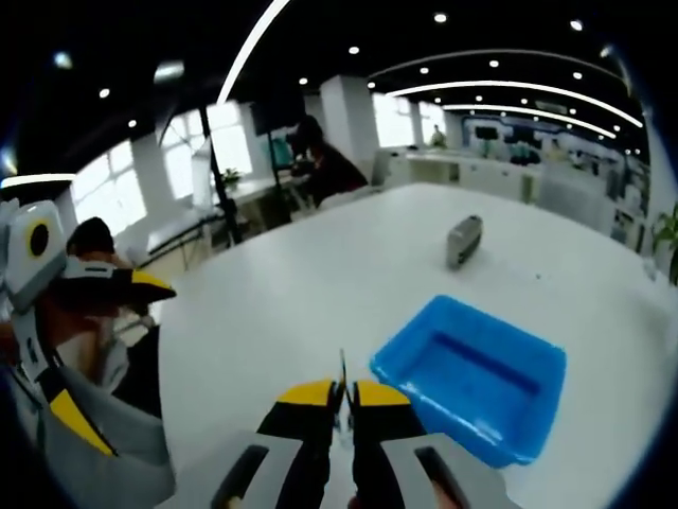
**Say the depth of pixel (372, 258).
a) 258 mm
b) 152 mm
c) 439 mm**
c

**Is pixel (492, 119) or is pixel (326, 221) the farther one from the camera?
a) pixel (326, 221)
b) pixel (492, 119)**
b

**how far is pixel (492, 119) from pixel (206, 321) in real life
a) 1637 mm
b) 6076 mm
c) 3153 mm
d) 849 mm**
b

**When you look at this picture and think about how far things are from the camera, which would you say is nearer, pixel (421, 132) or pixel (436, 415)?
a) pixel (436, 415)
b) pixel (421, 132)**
a

